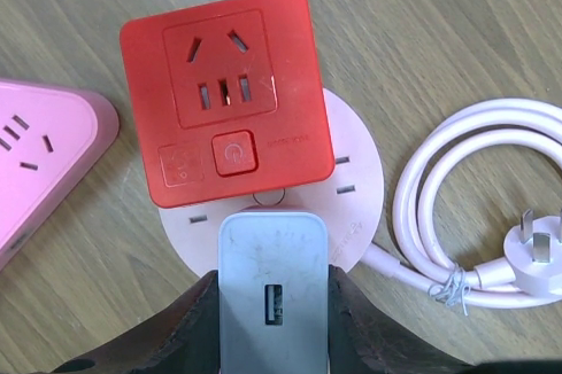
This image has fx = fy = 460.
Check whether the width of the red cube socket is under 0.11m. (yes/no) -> Yes
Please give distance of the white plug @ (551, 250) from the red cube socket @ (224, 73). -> It's about 0.154m.
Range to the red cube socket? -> About 0.137m.
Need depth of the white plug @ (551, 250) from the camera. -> Looks like 0.193m.
